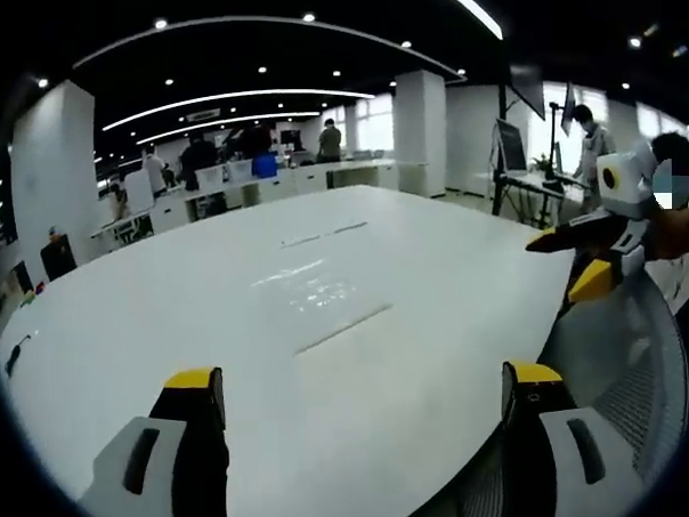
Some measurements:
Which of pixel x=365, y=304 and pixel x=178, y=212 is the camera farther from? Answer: pixel x=178, y=212
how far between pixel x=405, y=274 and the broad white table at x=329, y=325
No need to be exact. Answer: about 0.2 metres
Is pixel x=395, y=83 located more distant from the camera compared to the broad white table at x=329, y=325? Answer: yes
